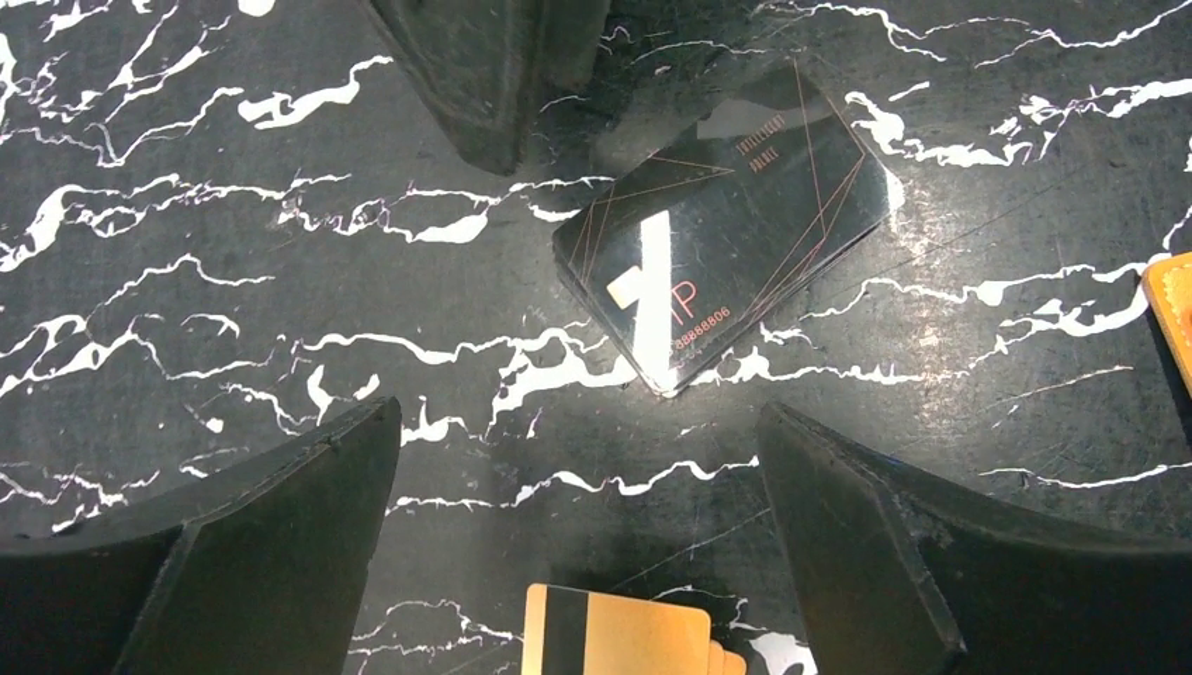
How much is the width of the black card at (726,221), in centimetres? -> 5.6 cm
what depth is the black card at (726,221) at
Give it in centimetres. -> 17.2 cm
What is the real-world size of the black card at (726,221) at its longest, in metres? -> 0.087 m
